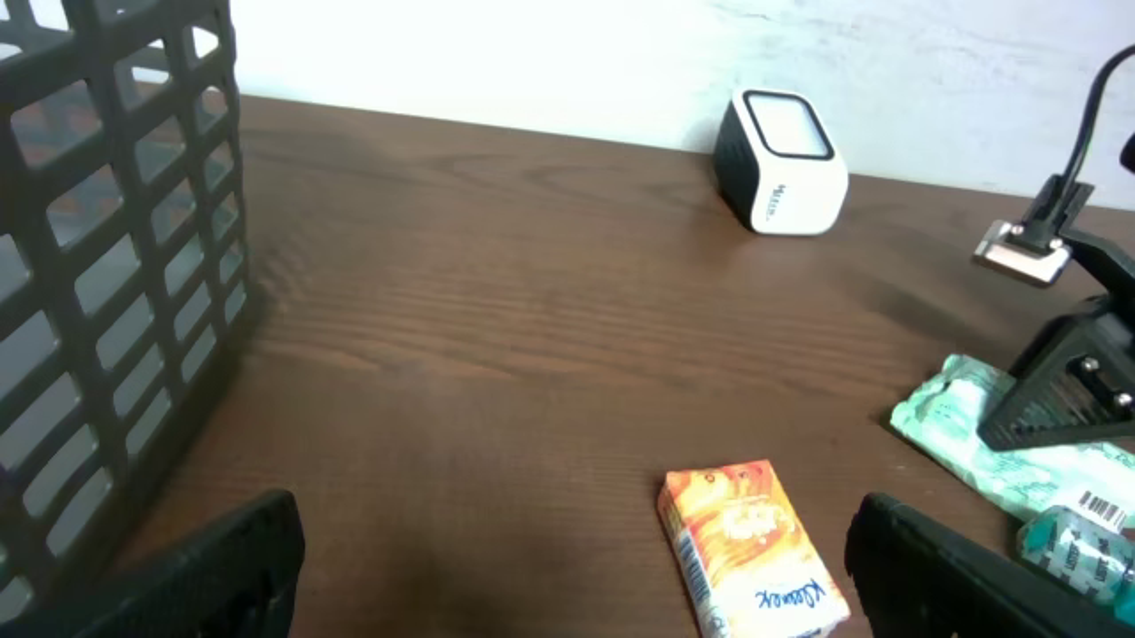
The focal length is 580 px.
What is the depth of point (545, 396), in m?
0.32
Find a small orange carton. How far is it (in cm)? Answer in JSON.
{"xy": [767, 594], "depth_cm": 22.6}
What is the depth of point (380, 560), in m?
0.24
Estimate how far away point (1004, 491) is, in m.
0.31
